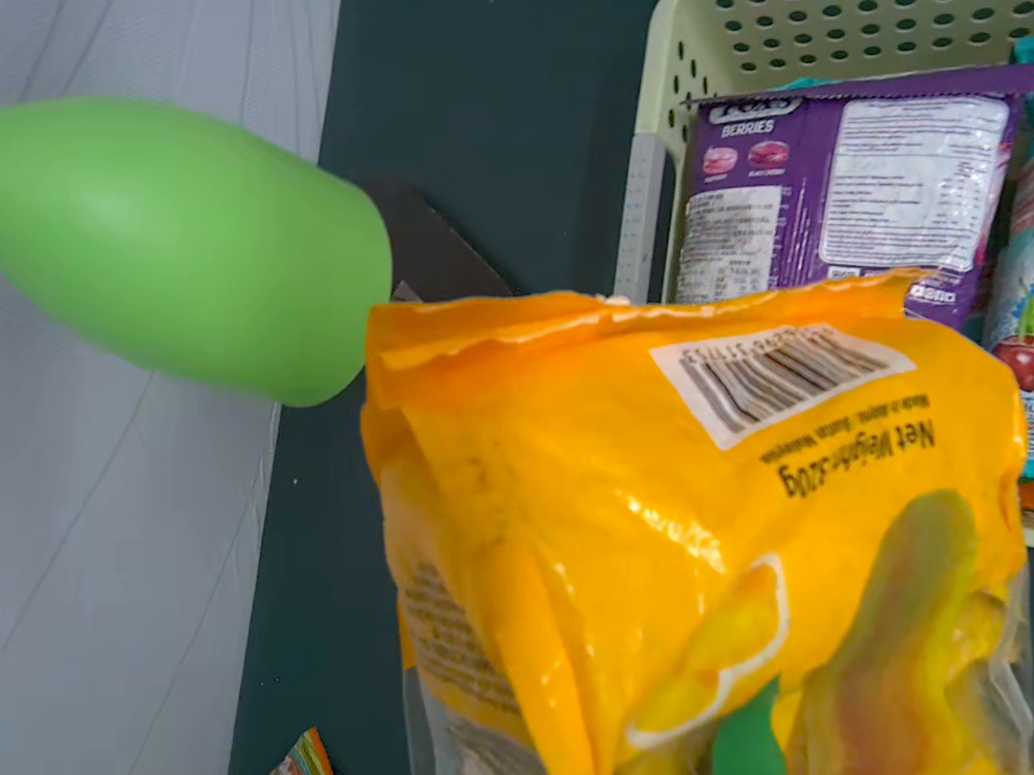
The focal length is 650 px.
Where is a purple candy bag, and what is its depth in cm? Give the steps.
Pixel: (839, 177)
Edge pixels: (684, 168), (998, 197)
Apparent size = √((998 - 684)² + (197 - 168)²) = 315 px
True size ≈ 12.9 cm
Distance from the camera = focal length · true size / apparent size = 650 · 12.9 / 315 = 26.6 cm
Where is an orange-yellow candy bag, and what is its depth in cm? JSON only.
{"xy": [698, 505], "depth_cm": 8.9}
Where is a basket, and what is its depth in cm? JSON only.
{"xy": [917, 0], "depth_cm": 26.8}
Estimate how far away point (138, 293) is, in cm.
18.2
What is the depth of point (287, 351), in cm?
21.3
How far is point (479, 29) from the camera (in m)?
0.431
